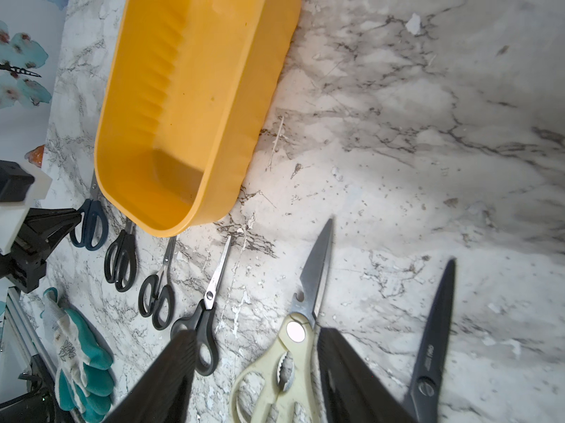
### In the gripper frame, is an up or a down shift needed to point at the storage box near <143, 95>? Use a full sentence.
For pointing at the storage box near <143, 95>, the required vertical shift in the end effector's frame is up.

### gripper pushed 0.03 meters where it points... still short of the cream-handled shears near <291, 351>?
Yes

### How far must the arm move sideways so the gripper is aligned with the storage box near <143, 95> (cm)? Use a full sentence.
With respect to the gripper tips, the lateral displacement of the storage box near <143, 95> is 11.6 centimeters left.

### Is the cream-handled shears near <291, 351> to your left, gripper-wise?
No

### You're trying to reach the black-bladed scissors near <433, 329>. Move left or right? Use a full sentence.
The black-bladed scissors near <433, 329> is positioned to the gripper's right.

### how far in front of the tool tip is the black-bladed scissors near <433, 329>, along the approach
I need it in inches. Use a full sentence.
Looking down the gripper's axis, the fingertips are behind the black-bladed scissors near <433, 329> by 1.6 inches.

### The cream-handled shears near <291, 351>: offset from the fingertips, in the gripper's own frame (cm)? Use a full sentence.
The TCP reaches the cream-handled shears near <291, 351> after a tool-frame translation of 3.3 centimeters right, 9.3 centimeters down and 6.1 centimeters forward.

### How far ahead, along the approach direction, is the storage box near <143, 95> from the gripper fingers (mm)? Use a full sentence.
Along where the gripper points, the separation between its tips and the storage box near <143, 95> is 215 millimeters.

